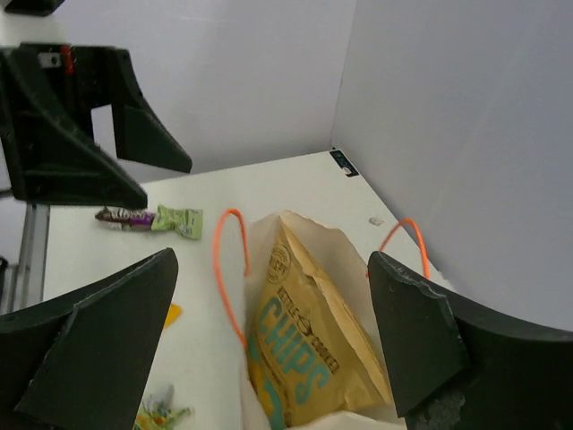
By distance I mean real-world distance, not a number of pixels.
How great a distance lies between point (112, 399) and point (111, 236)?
2.175 ft

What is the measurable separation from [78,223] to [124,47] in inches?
13.86

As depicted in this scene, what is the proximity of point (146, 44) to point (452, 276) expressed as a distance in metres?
0.729

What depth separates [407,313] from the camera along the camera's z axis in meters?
0.104

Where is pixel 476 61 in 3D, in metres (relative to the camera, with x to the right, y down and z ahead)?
(0.288, -0.241, 0.526)

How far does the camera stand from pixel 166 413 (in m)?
0.466

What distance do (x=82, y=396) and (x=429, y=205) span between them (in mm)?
699

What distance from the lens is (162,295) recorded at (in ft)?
0.436

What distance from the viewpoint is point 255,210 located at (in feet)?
2.531

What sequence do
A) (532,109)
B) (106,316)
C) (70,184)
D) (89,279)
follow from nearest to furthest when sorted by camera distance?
1. (106,316)
2. (70,184)
3. (532,109)
4. (89,279)

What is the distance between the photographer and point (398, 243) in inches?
29.04

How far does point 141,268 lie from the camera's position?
118mm

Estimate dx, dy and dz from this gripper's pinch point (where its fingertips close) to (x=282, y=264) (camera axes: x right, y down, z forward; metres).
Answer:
(0.002, 0.032, 0.237)

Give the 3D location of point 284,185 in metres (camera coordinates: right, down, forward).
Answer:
(-0.006, -0.082, 0.837)

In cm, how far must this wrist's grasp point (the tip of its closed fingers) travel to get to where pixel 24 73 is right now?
19.6

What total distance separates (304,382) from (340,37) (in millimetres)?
716

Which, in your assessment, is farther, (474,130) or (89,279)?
(89,279)

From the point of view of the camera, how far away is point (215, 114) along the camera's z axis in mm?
794

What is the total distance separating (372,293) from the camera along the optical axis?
0.479 feet

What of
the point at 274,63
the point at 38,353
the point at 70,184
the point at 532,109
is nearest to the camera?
the point at 38,353

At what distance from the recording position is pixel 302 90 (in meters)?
0.832

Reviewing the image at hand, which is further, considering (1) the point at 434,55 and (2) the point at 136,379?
(1) the point at 434,55

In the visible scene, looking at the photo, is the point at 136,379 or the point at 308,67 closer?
the point at 136,379

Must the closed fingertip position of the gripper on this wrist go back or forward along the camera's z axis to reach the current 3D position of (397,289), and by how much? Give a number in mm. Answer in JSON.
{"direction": "back", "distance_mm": 35}

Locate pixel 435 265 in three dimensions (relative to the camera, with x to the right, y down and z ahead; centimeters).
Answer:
(30.6, 9.3, 71.7)

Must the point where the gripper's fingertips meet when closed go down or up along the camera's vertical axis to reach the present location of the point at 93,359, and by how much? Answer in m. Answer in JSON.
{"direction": "down", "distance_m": 0.018}

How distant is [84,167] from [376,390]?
0.912ft
